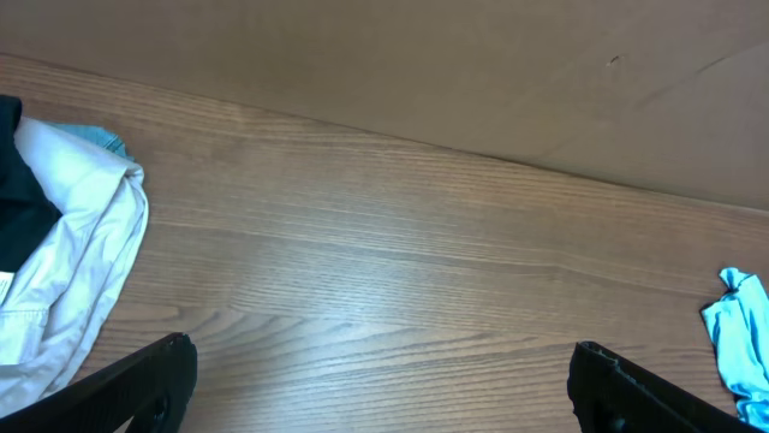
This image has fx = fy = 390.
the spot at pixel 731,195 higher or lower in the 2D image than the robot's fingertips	higher
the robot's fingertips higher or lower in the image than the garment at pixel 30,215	lower
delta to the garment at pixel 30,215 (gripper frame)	28.6 cm left, 6.4 cm down, 20.8 cm forward
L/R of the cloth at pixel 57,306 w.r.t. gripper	left
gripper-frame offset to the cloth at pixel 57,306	29.4 cm left, 15.1 cm down, 20.4 cm forward
